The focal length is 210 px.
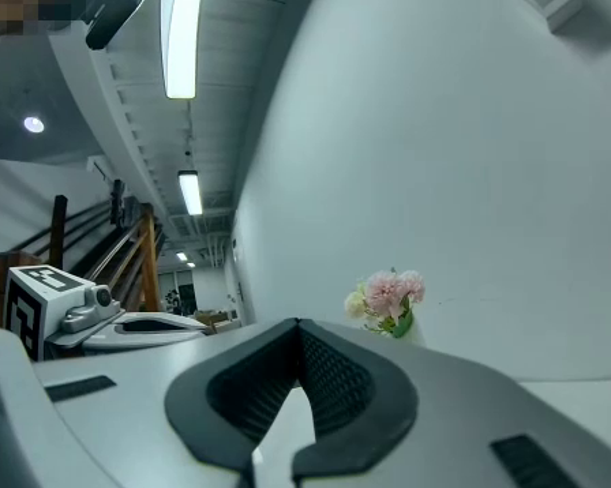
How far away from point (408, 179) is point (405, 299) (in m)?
0.290

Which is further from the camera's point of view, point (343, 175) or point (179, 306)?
point (179, 306)

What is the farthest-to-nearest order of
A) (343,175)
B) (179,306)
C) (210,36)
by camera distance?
(179,306) > (210,36) > (343,175)

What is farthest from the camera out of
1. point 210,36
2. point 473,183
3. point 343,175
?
point 210,36

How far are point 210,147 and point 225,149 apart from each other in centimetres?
18.8

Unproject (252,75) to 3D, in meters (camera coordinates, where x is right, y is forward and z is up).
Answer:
(-0.470, 1.450, 1.489)

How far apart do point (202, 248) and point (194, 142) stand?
2.318m

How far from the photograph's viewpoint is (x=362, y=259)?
663 mm

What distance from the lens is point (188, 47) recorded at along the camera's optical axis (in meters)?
0.804

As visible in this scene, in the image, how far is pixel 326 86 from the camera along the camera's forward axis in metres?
0.669

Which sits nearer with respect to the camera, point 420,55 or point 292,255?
point 420,55

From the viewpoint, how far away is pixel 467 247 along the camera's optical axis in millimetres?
352

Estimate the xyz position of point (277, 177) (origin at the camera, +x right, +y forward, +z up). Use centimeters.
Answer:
(-18.2, 127.8, 42.7)

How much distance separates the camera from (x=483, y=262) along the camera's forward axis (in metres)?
0.324

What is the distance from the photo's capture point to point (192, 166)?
8.095 feet

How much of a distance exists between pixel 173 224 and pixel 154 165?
1633mm

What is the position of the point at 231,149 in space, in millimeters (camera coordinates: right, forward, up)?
(-943, 2339, 1184)

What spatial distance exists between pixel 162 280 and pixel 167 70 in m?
3.863

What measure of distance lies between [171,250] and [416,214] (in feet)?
14.402

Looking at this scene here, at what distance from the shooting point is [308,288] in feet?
3.437

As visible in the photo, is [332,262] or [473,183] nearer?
[473,183]

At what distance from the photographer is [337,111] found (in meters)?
0.647

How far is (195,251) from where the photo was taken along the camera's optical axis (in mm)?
3814
